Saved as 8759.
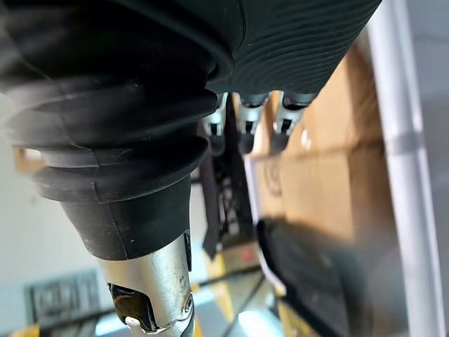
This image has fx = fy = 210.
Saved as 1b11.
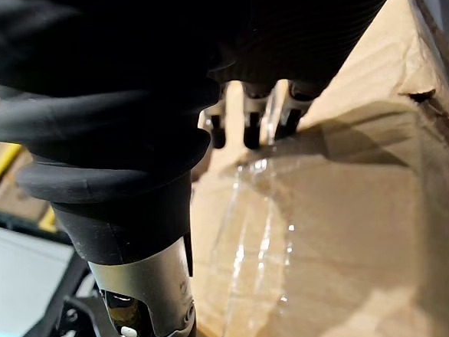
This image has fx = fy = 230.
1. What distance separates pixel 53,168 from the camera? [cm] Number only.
5.7
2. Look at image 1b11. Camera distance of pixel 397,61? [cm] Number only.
13.4
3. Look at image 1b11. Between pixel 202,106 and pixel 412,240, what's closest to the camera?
pixel 202,106
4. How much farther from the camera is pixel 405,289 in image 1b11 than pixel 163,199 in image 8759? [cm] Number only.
2.5
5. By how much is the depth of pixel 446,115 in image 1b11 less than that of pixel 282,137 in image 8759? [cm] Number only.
6.0
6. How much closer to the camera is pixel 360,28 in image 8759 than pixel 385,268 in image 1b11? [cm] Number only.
3.7
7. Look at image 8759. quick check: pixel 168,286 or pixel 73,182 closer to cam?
pixel 73,182
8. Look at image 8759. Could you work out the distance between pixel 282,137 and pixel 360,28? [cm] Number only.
11.2
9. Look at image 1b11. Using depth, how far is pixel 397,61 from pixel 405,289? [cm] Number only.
12.0
